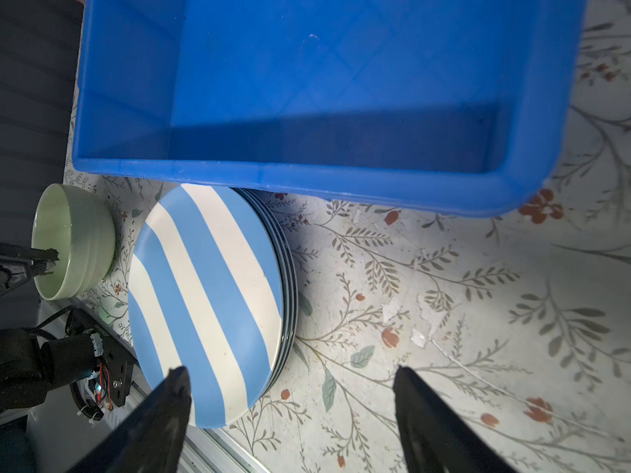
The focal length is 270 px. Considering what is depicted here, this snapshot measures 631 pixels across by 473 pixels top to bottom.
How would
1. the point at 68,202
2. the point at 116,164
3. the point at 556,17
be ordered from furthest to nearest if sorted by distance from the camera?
the point at 68,202 > the point at 116,164 > the point at 556,17

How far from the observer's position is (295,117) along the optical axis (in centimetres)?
22.9

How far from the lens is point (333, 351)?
215 mm

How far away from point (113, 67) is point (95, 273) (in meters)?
0.253

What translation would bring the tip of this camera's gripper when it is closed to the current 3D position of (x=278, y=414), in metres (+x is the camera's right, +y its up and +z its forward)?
(-0.025, -0.100, 0.143)

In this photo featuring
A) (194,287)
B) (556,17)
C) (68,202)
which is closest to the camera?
(556,17)

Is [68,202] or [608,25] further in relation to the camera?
[68,202]

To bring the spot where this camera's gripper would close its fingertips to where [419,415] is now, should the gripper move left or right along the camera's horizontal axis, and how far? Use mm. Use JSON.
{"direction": "right", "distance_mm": 39}

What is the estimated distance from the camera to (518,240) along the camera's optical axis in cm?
16.3

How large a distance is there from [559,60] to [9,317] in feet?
2.837

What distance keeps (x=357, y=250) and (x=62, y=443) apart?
2.168ft

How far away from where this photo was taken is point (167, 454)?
0.077 m

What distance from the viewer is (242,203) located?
20.8 cm

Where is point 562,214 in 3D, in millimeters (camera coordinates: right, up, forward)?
(132, 11, 154)

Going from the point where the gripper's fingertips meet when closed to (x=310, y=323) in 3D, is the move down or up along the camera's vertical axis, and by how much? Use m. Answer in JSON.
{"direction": "down", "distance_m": 0.020}

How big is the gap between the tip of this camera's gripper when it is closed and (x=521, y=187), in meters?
0.094

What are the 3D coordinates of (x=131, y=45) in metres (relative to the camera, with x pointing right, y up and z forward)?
(-0.203, 0.197, 0.272)

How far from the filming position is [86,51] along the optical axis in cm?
24.4

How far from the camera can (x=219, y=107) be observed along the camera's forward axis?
273mm

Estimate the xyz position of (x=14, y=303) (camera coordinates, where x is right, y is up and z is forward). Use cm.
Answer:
(-64.2, -13.5, 51.5)

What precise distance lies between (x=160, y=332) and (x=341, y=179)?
255mm

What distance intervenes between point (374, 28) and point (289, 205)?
0.142 metres

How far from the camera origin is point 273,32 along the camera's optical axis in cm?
24.2

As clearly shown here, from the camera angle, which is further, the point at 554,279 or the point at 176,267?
the point at 176,267

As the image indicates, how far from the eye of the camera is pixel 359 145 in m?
0.203

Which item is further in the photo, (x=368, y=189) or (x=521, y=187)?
(x=368, y=189)

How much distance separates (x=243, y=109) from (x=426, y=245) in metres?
0.205
